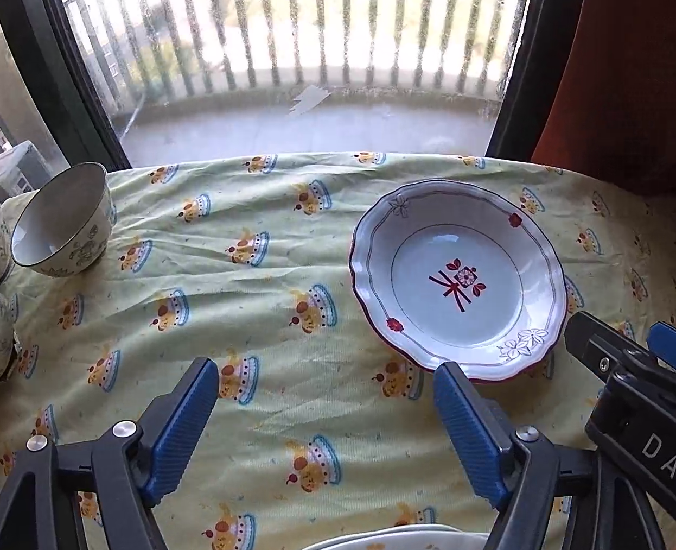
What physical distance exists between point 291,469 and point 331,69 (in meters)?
0.53

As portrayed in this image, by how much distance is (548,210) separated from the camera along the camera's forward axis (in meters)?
0.31

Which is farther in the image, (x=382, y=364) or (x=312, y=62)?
(x=312, y=62)

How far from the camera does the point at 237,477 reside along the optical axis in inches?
7.29

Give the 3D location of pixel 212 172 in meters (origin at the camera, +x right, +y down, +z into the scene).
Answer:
(-0.135, -0.112, 0.333)

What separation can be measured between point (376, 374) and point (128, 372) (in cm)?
19.1

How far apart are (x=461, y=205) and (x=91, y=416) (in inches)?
14.26

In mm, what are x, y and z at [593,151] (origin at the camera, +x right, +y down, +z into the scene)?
(345, -163, 327)

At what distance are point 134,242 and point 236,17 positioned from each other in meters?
0.37

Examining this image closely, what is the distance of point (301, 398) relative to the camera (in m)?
0.22

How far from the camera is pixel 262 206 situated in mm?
305

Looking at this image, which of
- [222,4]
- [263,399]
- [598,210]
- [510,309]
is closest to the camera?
[263,399]

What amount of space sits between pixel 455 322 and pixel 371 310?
2.83 inches

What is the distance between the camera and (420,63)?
0.45 meters

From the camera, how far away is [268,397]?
0.710ft

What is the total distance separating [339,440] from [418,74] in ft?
1.71

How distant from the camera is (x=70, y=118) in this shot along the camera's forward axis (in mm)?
379

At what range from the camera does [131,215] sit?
11.98 inches

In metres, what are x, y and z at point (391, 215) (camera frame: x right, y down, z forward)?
(0.044, -0.048, 0.266)

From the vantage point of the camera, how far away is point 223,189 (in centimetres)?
32.1

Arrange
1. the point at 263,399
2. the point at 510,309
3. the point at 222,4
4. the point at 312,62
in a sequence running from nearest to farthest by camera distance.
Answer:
1. the point at 263,399
2. the point at 510,309
3. the point at 222,4
4. the point at 312,62

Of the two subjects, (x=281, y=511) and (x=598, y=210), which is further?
(x=598, y=210)

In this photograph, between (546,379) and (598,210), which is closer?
(546,379)
